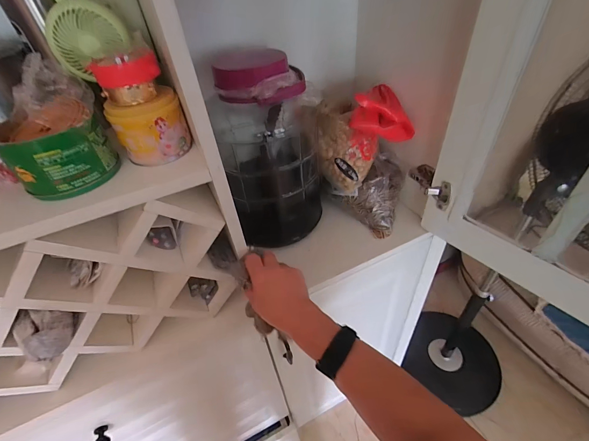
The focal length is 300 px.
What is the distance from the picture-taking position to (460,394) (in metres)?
1.199

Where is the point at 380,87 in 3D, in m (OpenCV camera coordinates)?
(0.176, -0.273, 0.611)

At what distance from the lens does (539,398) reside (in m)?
1.181

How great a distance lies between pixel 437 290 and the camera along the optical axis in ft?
5.333

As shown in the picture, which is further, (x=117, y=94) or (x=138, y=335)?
(x=138, y=335)

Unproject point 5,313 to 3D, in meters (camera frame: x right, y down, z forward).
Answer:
(-0.351, 0.113, 0.363)

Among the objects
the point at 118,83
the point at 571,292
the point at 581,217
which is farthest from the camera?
the point at 571,292

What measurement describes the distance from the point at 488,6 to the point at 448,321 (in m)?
1.218

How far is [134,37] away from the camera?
389 mm

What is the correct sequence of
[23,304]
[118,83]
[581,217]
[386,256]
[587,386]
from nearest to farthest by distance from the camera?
1. [118,83]
2. [23,304]
3. [581,217]
4. [386,256]
5. [587,386]

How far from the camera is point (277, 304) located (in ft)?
1.355

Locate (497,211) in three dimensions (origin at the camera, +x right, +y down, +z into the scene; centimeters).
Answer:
(97.8, -4.5, 144.2)

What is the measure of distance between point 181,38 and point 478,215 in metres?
1.633

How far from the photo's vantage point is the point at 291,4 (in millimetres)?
602

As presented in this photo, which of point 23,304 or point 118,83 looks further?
point 23,304

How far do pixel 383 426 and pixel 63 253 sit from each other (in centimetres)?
41.2

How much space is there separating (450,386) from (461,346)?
0.573 feet

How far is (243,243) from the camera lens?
447 mm

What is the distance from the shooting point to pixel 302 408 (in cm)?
115.1

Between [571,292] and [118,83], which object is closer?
[118,83]

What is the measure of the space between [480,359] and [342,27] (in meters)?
1.394

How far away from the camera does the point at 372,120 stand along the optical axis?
1.794 ft

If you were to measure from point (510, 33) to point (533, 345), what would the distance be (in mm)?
1296
